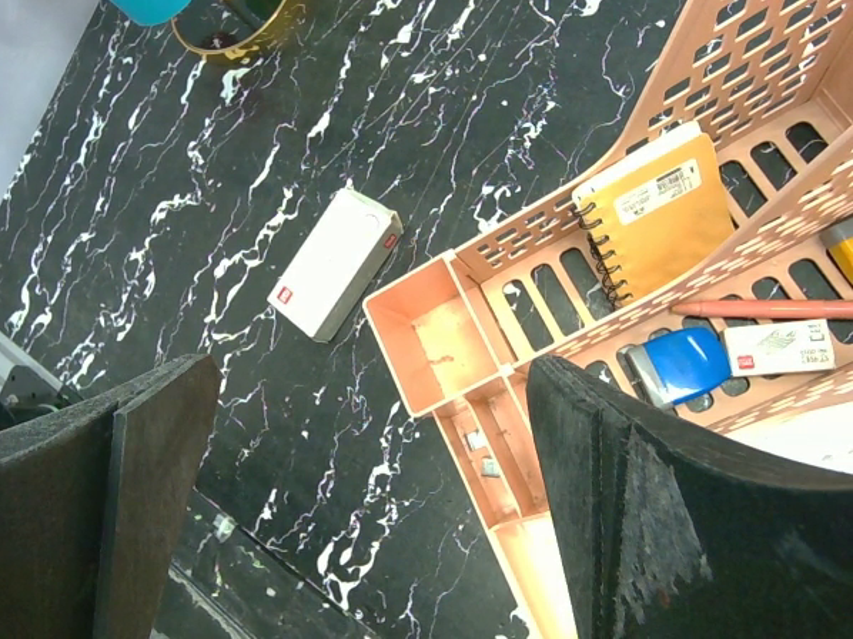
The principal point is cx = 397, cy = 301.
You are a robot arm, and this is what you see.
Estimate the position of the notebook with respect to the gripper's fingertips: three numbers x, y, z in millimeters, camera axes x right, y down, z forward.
[162, -71, 185]

